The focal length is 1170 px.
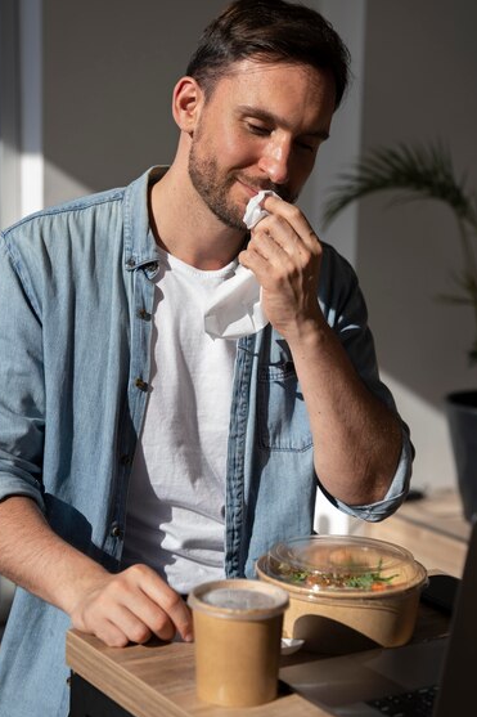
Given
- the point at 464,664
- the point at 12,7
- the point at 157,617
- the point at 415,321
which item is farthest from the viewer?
the point at 415,321

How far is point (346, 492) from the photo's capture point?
1650 mm

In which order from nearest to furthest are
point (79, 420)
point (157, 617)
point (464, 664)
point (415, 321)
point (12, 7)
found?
point (464, 664), point (157, 617), point (79, 420), point (12, 7), point (415, 321)

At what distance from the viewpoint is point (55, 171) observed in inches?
140

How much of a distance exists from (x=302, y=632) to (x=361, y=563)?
0.13 m

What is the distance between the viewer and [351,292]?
1888mm

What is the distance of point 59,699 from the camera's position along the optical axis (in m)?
1.62

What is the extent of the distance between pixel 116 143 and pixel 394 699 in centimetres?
274

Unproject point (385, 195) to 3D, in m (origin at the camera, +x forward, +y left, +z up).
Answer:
(4.26, -0.54, 0.60)

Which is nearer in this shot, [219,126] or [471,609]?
[471,609]

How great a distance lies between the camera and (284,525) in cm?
177

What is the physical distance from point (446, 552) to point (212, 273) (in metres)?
2.52

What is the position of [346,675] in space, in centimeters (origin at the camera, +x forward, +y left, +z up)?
(120, -11, -32)

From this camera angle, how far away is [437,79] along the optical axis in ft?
14.0

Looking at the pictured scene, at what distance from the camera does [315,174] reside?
4203 millimetres

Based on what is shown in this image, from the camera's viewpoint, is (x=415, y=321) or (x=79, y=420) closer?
(x=79, y=420)

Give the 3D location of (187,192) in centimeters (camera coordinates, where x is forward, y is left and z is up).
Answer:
(177, 8, 25)

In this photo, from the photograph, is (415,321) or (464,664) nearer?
(464,664)

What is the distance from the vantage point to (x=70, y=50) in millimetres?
3509

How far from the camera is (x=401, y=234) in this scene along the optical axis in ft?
14.1

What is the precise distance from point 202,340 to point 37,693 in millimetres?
563

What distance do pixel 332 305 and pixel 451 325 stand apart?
108 inches

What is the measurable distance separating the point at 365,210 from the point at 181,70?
89 centimetres
